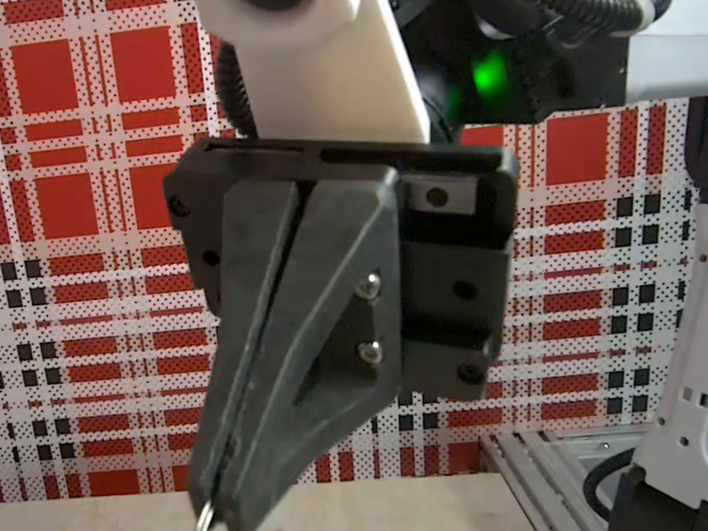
Report the depth value at the spot at (405,377). [cm]
18.8 cm from the camera.

Is the spot at (624,22) nearer the camera than the spot at (120,286) is? Return a boolean.
True

the spot at (220,183) vs the spot at (707,469), which is further away
the spot at (707,469)

What's the depth to the spot at (321,230) (cm)?
Looks like 14.7 cm.

the camera and the spot at (507,218) less than 34 cm apart? Return a boolean.
True

